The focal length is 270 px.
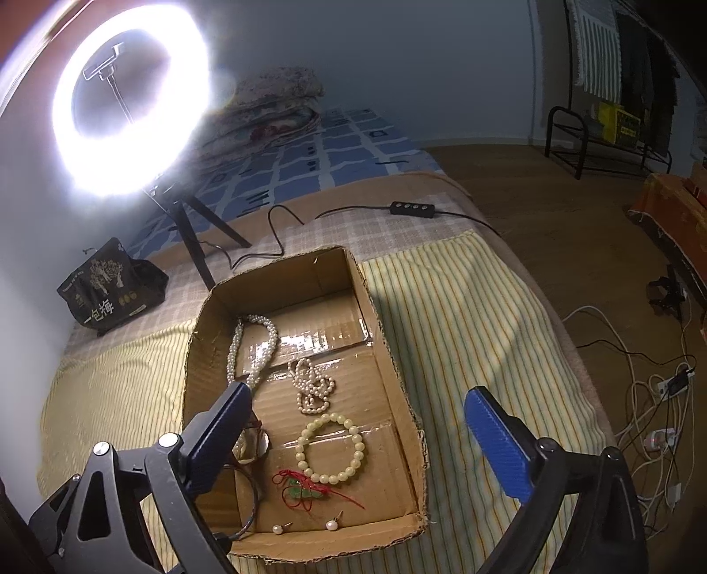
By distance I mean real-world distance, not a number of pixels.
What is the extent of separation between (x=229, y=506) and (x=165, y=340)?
0.867 feet

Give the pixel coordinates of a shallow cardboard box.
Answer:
(380,362)

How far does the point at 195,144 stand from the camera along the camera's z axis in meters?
0.809

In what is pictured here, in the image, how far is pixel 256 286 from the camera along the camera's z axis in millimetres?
287

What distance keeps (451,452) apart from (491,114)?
1893mm

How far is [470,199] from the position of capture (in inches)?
17.81

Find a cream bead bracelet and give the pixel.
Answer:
(331, 447)

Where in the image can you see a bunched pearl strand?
(313, 386)

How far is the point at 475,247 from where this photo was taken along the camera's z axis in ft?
1.028

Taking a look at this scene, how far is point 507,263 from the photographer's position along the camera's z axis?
0.311m

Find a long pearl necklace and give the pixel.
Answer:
[260,340]

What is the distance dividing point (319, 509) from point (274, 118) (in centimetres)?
114.2

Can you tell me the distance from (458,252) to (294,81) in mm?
918

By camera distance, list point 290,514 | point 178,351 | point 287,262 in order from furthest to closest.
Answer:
point 178,351 > point 287,262 > point 290,514

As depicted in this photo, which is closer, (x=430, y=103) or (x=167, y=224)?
(x=167, y=224)

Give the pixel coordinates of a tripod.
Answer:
[198, 238]

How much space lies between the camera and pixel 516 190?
3.294 feet

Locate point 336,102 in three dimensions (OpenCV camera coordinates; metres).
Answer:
(-0.105, -1.127, 1.187)

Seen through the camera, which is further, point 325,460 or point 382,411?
point 382,411

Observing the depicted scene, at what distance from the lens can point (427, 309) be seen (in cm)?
27.6

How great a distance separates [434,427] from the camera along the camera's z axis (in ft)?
0.669

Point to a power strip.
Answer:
[664,387]

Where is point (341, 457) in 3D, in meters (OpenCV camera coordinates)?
(-0.012, 0.122, 0.198)
